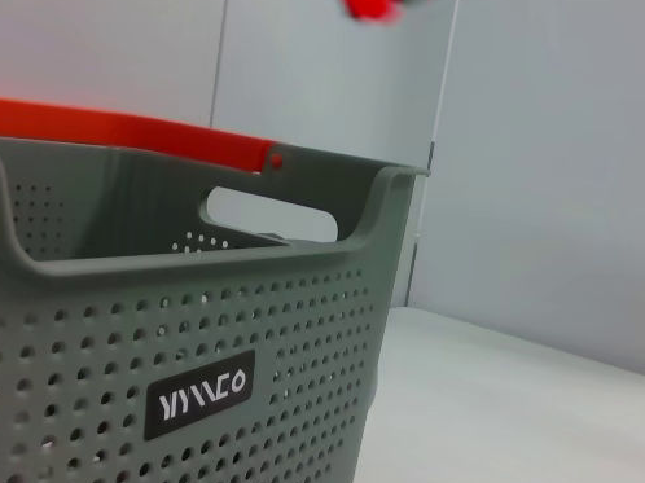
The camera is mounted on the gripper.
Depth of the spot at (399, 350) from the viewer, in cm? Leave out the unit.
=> 78.3
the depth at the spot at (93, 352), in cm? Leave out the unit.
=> 25.7
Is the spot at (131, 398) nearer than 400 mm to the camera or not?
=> yes
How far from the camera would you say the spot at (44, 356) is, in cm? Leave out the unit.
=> 24.3
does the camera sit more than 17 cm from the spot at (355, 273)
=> yes
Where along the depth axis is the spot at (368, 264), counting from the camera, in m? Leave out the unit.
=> 0.390
